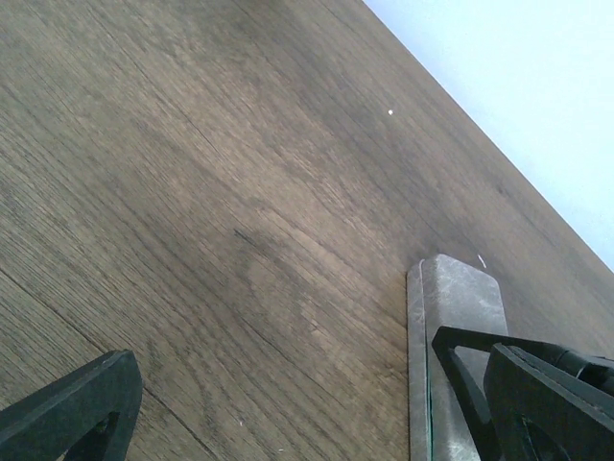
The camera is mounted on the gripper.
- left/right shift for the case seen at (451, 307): right by 9 cm
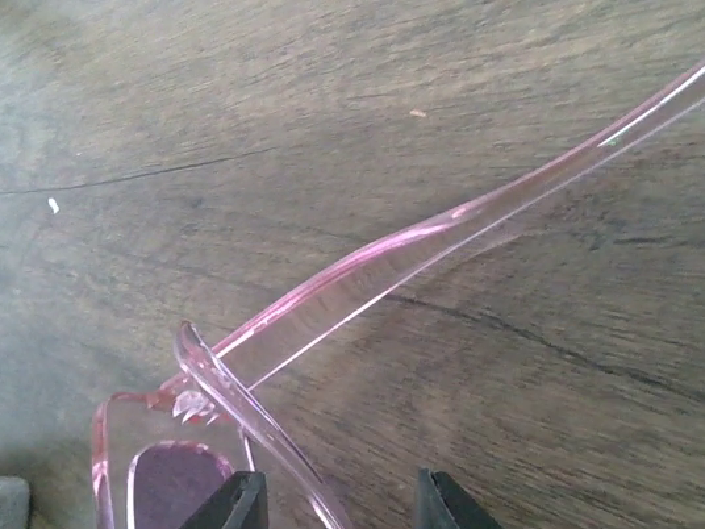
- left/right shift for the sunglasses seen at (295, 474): left by 1 cm
